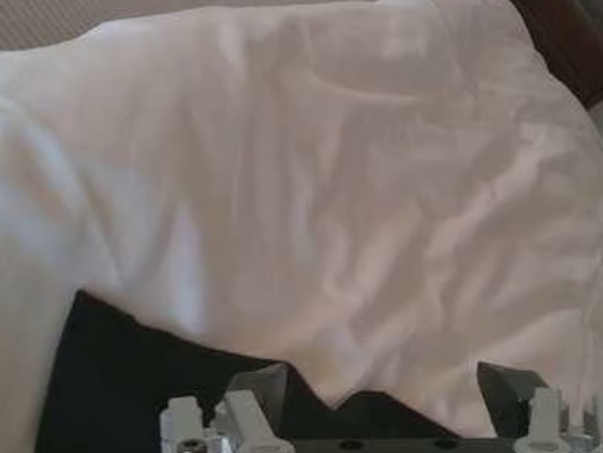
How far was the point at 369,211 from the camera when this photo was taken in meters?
0.52

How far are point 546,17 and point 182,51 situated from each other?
8.881 ft

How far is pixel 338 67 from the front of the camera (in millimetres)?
579

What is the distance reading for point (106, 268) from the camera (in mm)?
299

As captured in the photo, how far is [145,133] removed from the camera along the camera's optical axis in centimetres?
33.1

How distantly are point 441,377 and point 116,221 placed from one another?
0.868 feet

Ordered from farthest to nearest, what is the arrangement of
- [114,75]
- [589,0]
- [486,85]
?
1. [589,0]
2. [486,85]
3. [114,75]

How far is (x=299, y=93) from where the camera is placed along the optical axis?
0.50 metres

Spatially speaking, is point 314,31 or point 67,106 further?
point 314,31

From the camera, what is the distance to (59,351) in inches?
10.93

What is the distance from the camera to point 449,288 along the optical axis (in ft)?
1.81

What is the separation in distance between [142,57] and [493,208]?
45.7cm

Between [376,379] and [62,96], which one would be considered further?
[376,379]

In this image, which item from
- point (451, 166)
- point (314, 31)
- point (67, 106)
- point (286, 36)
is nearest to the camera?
point (67, 106)

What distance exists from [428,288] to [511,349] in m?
0.10

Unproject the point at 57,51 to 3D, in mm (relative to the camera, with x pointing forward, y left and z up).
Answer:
(350, 128, 93)

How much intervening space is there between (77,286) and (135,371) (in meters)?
0.05

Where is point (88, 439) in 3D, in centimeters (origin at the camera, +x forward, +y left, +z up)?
(27.3, 8.9, -8.9)

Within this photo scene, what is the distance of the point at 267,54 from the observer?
0.48 meters

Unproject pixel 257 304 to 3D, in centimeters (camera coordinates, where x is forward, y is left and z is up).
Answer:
(37.6, 2.5, -4.6)

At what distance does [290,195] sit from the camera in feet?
1.43

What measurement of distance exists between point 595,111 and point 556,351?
2963 mm
